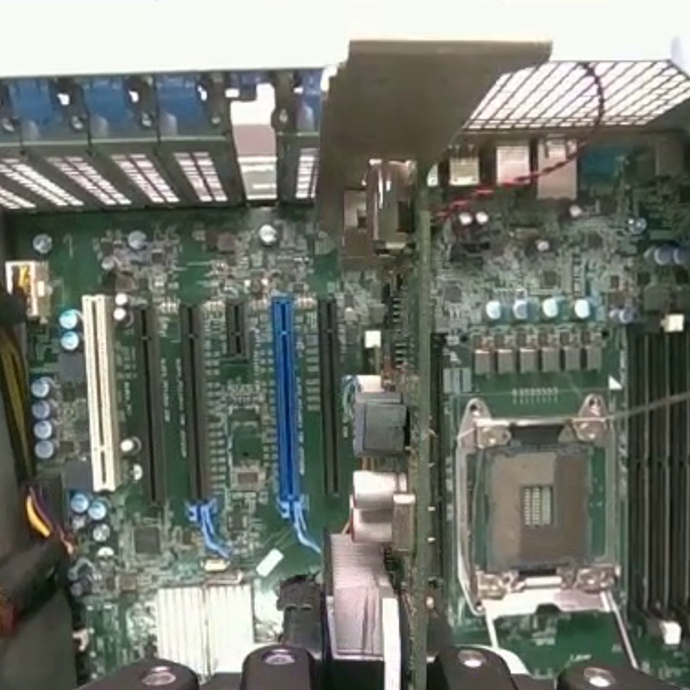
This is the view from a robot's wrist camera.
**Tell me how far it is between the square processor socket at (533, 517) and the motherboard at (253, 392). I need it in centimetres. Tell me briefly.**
Somewhere around 14 cm.

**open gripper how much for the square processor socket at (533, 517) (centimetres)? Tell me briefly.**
5 cm or so.

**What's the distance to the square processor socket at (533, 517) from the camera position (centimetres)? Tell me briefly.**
Approximately 34 cm.

